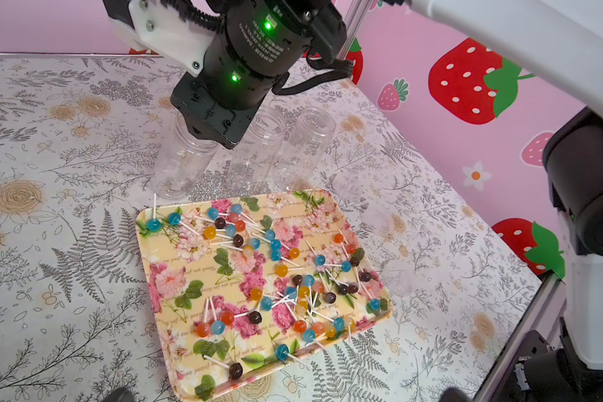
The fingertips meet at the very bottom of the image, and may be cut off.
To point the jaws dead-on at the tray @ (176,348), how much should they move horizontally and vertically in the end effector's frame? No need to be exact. Go 11 centimeters to the left and 15 centimeters down.
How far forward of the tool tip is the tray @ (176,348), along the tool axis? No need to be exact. I'd say 16 centimeters.
